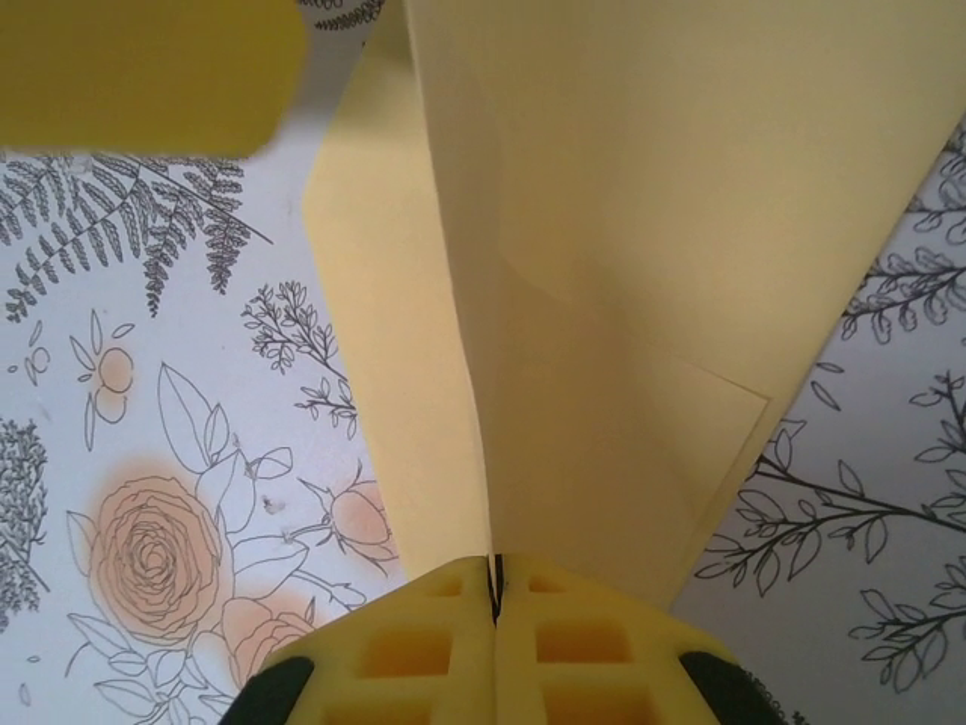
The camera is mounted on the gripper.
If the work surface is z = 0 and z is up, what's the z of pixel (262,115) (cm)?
Its height is 5.3 centimetres.

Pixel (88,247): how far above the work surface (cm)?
It's 0.0 centimetres up.

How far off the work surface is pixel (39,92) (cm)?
It's 7.3 centimetres up.

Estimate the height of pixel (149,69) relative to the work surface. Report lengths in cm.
Its height is 6.6 centimetres.

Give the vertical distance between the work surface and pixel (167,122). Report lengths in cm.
Its height is 6.3 centimetres.

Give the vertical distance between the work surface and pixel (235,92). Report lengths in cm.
Its height is 5.7 centimetres.

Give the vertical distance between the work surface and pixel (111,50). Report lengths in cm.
Its height is 6.9 centimetres.

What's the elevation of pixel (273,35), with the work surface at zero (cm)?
It's 5.5 centimetres up.

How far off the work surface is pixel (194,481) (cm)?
Its height is 0.0 centimetres.

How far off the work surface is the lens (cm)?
It's 10.3 centimetres up.

